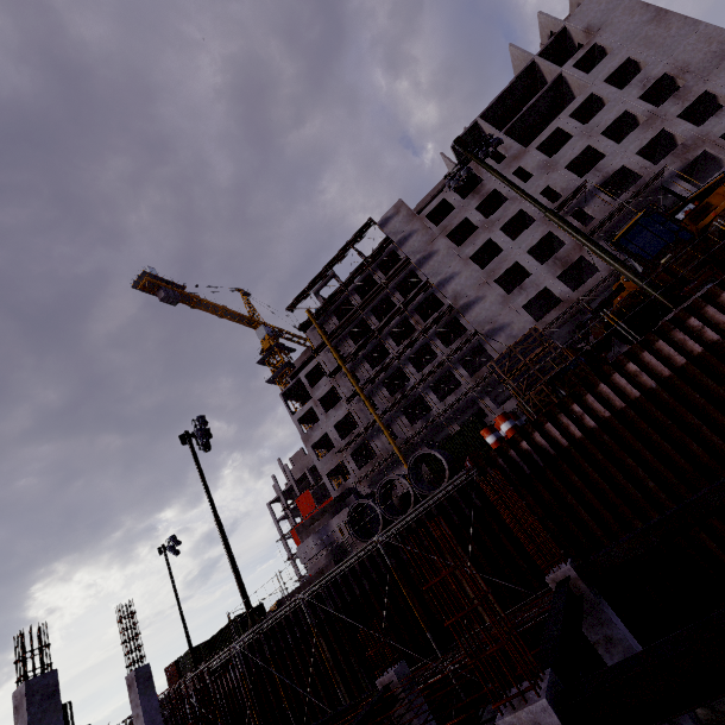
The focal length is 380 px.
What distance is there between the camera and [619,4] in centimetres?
3779

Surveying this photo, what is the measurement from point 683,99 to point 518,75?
16334 mm

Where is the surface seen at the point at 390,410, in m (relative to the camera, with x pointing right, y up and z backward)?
(3.05, -5.31, -41.58)

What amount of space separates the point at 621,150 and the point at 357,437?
3783cm

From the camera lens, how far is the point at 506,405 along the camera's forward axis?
1411 inches

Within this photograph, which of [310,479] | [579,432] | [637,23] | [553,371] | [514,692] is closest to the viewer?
[514,692]

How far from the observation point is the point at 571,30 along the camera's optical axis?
132ft

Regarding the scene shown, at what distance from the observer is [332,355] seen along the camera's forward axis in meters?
47.3

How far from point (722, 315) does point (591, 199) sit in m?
30.6

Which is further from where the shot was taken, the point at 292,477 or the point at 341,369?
the point at 292,477

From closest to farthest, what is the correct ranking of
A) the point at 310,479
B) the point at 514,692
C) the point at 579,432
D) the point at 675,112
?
the point at 514,692 → the point at 579,432 → the point at 675,112 → the point at 310,479

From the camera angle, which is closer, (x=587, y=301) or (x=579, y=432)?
(x=579, y=432)

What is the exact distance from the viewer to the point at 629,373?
11.8m

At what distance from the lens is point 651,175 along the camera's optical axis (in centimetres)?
3349

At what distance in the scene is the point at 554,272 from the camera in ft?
118

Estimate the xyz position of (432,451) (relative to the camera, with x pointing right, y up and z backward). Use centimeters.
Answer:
(271, -346, -1481)

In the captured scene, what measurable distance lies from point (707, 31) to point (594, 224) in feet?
60.8

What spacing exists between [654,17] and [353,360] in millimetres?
43997

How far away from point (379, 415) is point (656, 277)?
93.9ft

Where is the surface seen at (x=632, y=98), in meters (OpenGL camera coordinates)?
(25.10, 24.52, -35.49)

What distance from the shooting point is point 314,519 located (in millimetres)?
20940

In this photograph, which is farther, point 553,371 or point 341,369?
point 341,369

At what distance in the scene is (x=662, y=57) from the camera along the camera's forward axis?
34.9m
